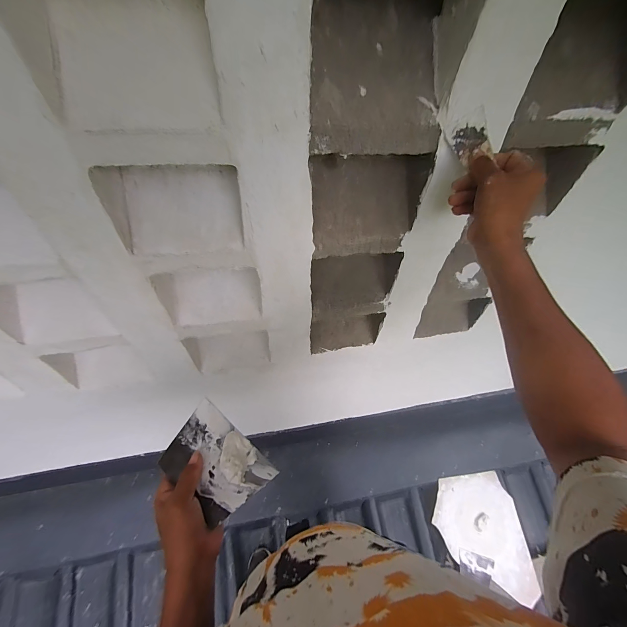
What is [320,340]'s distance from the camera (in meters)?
0.718

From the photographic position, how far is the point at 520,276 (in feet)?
1.032

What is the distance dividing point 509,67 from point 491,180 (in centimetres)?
12.9

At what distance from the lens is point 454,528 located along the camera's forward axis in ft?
4.237

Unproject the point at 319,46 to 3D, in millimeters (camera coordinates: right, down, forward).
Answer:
(7, -304, 330)

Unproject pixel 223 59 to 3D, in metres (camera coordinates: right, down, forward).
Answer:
(-0.086, -0.243, 0.275)

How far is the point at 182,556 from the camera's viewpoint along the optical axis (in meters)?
0.313

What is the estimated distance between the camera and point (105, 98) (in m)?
0.305

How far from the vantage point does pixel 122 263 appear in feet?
1.409

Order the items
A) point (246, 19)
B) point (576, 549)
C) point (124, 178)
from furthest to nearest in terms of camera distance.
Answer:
point (124, 178) → point (246, 19) → point (576, 549)

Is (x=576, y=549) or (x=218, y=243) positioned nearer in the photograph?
(x=576, y=549)

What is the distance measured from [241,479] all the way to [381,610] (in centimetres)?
21.2

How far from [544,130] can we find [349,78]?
275mm

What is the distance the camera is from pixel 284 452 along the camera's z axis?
1.278 metres

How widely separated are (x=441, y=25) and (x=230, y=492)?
0.615m

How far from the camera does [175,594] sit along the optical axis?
0.302m

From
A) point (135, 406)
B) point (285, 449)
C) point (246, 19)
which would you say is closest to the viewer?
point (246, 19)

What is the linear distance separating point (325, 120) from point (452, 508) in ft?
5.265

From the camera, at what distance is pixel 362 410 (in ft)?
4.135

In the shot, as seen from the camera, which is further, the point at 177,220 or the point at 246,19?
the point at 177,220

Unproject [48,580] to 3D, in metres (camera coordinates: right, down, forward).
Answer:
(-1.046, 1.054, 1.141)

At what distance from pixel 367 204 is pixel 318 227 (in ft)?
0.290

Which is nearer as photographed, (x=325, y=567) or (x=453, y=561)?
(x=325, y=567)
